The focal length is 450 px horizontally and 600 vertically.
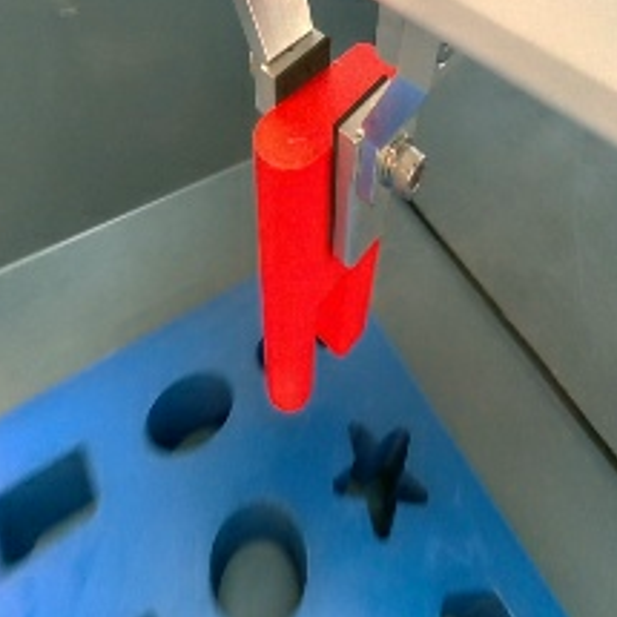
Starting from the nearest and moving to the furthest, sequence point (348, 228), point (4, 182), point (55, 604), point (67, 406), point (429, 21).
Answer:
point (429, 21) < point (348, 228) < point (55, 604) < point (67, 406) < point (4, 182)

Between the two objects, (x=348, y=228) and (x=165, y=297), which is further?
(x=165, y=297)

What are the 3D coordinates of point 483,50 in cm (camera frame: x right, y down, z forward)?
(2.8, -3.1, 7.1)

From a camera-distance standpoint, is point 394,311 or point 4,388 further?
point 394,311

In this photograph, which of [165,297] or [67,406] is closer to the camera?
[67,406]

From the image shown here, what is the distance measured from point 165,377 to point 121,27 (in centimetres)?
18.7

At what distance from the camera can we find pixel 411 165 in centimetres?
11.2

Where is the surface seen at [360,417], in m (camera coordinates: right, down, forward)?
(0.027, 0.042, 0.232)

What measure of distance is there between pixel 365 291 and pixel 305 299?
1.79 inches

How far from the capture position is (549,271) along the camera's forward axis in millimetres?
310

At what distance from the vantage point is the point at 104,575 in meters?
0.187

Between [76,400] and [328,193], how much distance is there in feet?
0.545

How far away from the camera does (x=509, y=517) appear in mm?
265

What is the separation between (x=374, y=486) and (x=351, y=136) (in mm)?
185

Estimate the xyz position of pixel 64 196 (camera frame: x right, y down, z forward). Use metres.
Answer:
(-0.178, -0.061, 0.321)

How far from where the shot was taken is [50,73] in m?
0.283

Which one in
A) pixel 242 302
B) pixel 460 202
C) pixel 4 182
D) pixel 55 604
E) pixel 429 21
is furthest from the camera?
pixel 460 202

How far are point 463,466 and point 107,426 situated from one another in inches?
6.95

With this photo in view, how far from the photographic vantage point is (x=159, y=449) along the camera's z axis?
0.791 feet

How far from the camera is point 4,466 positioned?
0.204m

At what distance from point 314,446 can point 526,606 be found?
0.107 m

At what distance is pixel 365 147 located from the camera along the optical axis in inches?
4.42

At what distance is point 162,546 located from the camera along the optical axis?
0.194 meters
